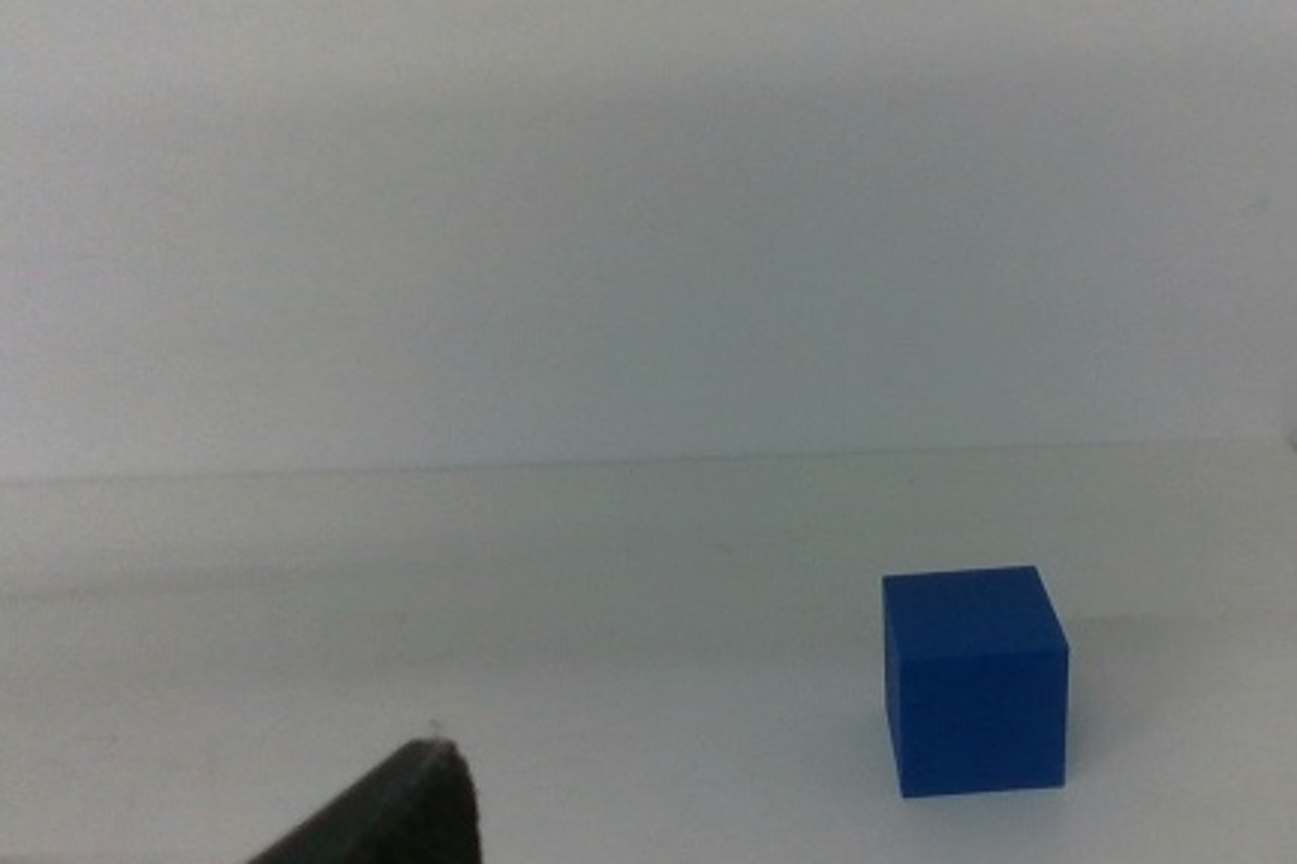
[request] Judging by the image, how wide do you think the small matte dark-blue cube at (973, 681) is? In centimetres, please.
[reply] about 5.4 centimetres
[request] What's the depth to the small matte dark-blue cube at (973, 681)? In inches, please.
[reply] about 15.5 inches
